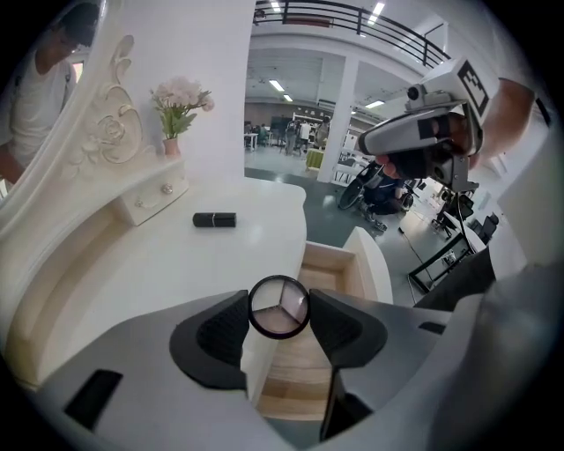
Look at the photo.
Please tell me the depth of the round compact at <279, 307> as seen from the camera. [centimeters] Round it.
~9 centimeters
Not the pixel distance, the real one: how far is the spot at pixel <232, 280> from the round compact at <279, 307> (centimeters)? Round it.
~9 centimeters
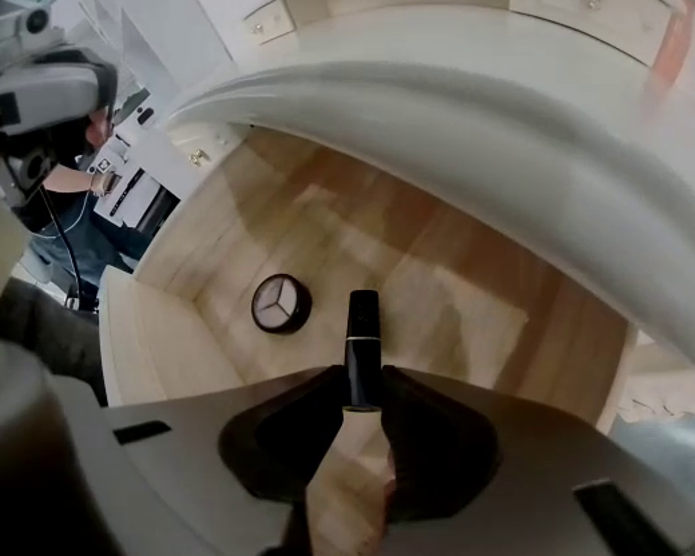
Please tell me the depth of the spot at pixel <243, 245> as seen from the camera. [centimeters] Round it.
~22 centimeters
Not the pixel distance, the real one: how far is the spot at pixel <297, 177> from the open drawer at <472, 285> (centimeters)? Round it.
~22 centimeters
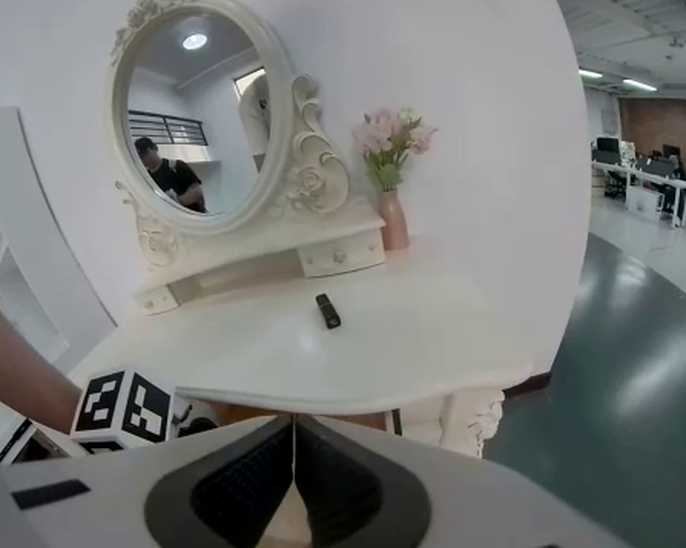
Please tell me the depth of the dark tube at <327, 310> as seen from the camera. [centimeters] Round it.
~34 centimeters
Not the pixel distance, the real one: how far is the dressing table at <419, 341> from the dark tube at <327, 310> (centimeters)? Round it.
~14 centimeters
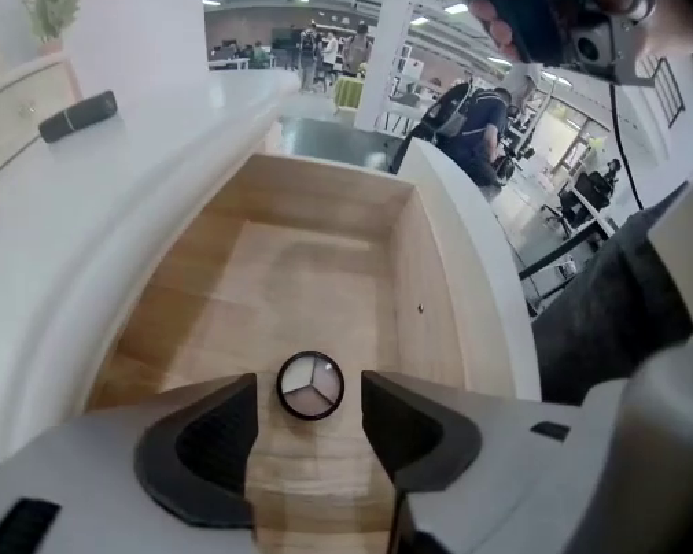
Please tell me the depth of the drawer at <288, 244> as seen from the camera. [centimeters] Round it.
~22 centimeters
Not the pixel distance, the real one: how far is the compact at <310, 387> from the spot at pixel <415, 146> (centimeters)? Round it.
~27 centimeters
